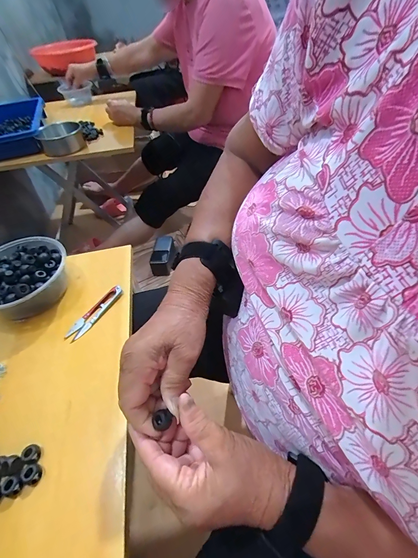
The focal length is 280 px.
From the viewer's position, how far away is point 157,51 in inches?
43.11

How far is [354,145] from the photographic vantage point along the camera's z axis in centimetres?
15.6

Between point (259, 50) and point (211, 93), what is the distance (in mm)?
174

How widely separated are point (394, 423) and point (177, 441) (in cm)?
19.3

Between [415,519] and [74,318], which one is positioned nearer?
[415,519]

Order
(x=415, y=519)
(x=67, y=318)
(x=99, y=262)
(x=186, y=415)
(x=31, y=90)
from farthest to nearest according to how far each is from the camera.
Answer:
(x=31, y=90) → (x=99, y=262) → (x=67, y=318) → (x=186, y=415) → (x=415, y=519)

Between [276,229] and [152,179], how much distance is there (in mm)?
1435

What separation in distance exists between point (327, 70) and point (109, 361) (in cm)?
37.0

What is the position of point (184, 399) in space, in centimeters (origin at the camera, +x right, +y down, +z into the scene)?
(-2.2, 10.6, 24.9)

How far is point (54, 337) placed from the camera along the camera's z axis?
1.319 ft

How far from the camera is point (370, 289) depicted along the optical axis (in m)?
0.156

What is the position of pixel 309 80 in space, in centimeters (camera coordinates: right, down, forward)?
(6.7, -13.2, 18.9)

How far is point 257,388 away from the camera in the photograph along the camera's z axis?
0.891 ft

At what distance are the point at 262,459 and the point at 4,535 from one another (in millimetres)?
252

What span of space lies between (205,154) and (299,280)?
3.167ft

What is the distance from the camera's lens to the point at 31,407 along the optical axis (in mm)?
338

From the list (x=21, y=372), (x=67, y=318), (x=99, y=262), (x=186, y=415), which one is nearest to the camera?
(x=186, y=415)

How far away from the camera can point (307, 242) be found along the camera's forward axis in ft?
0.598

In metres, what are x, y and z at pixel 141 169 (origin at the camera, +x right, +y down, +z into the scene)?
(-0.336, -0.544, 1.411)

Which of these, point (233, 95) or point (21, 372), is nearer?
point (21, 372)

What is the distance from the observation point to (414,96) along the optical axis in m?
0.130

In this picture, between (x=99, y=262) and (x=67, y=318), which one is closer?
(x=67, y=318)

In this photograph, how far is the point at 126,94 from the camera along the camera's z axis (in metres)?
1.230
